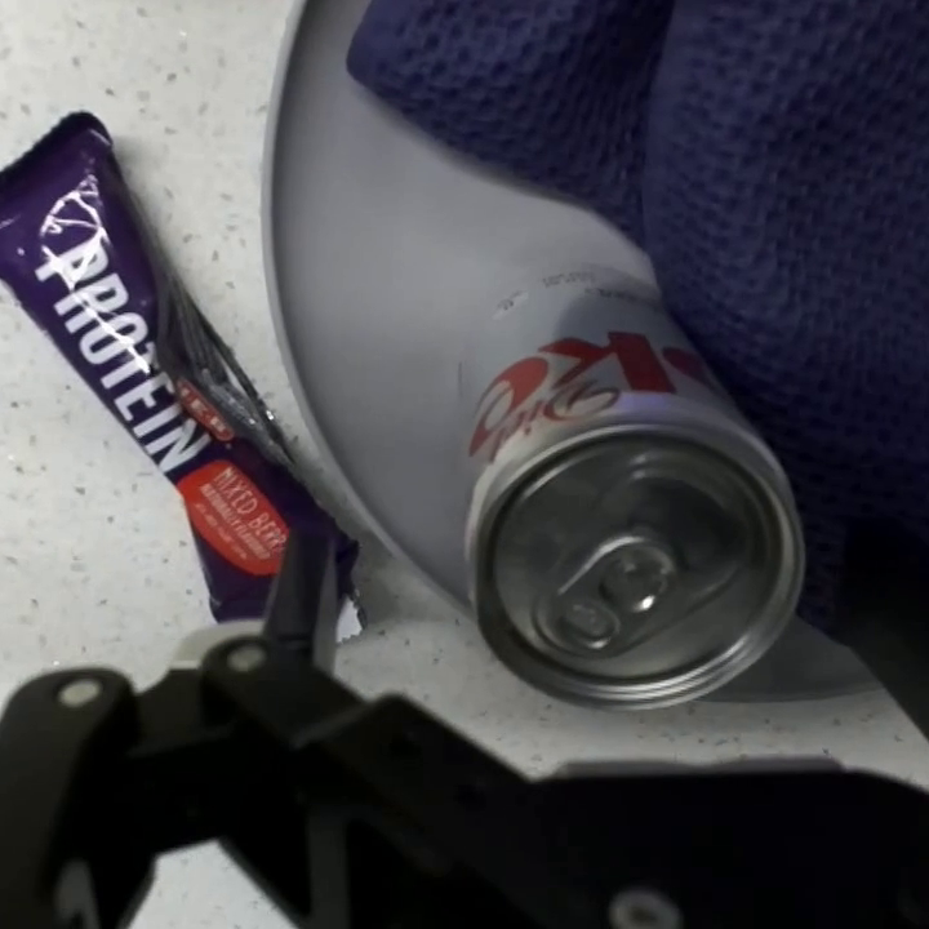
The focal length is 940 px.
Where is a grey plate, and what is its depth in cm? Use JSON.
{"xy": [399, 230], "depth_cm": 23.2}
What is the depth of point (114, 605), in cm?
28.4
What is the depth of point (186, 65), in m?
0.224
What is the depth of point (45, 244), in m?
0.219
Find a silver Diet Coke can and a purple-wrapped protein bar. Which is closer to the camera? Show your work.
Silver Diet Coke can: pixel (635, 543), depth ≈ 15.3 cm
Purple-wrapped protein bar: pixel (44, 221), depth ≈ 21.9 cm
Depths: 15.3 < 21.9
Closer: silver Diet Coke can
